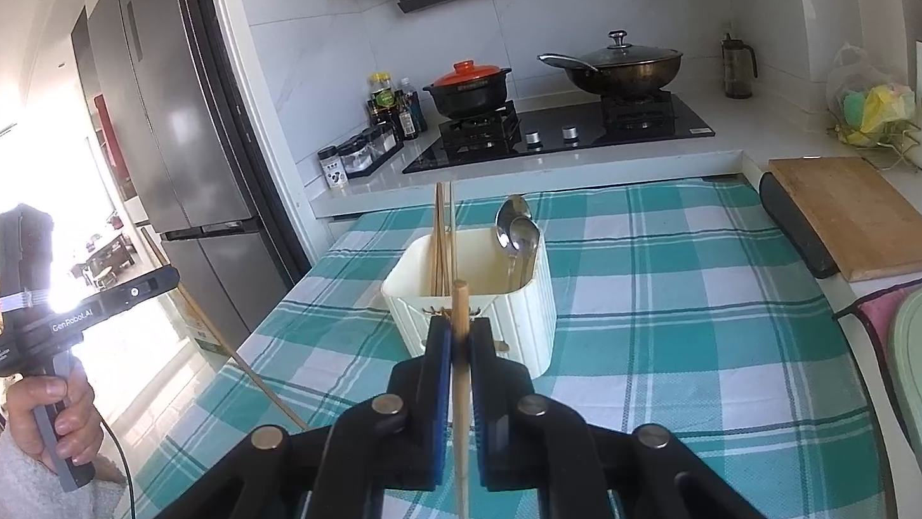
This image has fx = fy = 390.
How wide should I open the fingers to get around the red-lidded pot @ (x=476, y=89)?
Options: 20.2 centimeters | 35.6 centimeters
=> 20.2 centimeters
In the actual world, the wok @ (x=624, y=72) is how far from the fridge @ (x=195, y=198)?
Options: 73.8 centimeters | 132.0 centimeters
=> 132.0 centimeters
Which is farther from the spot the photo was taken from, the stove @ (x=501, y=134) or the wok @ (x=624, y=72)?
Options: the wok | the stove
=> the stove
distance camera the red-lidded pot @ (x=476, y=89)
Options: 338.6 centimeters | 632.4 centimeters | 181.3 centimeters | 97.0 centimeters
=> 97.0 centimeters
